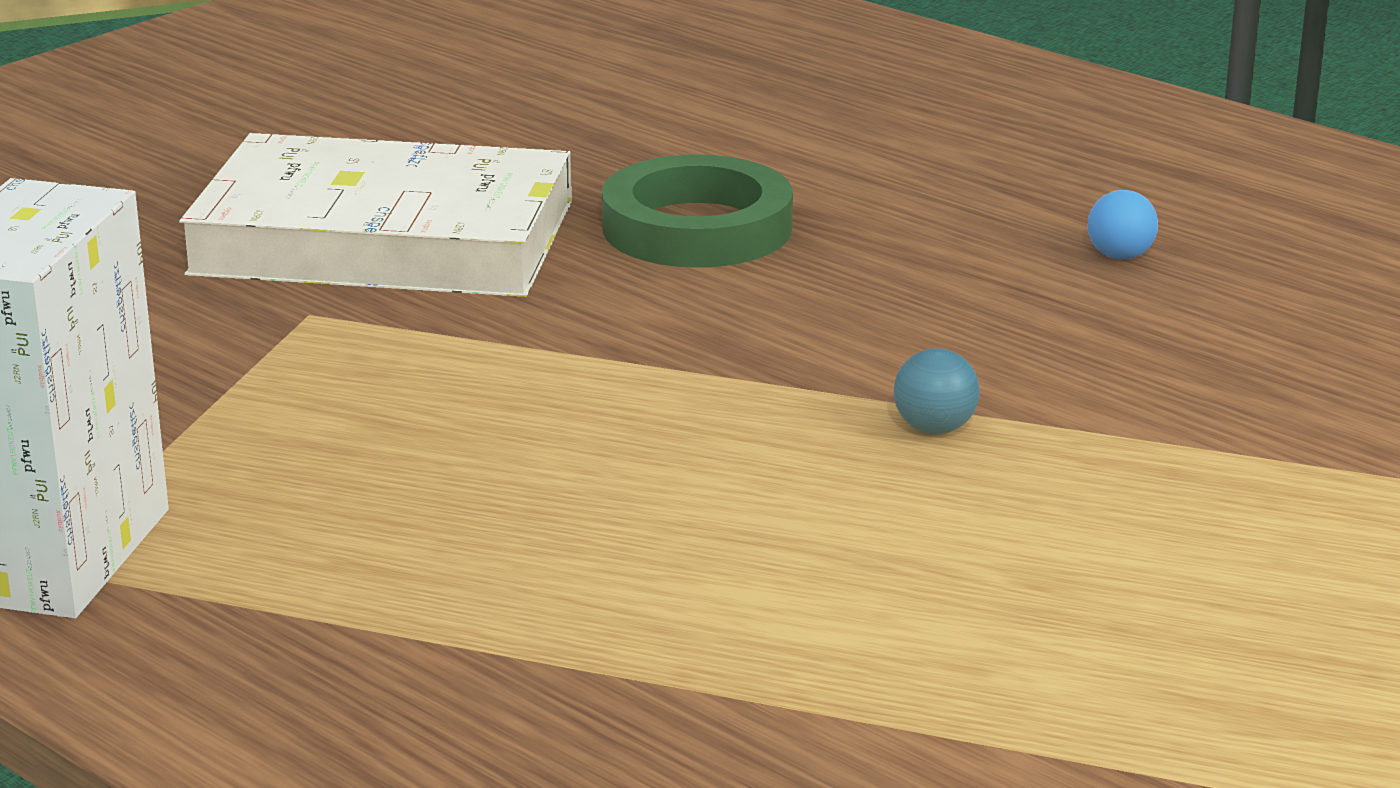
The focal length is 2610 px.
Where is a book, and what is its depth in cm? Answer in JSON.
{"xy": [380, 214], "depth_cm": 146.7}
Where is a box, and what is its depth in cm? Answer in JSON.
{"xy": [73, 395], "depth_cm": 112.3}
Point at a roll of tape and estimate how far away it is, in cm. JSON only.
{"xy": [697, 233], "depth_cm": 147.5}
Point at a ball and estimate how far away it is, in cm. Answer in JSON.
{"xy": [936, 391], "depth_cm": 128.0}
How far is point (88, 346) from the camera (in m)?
1.132
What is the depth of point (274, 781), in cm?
104.4
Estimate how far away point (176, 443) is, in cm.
129.6
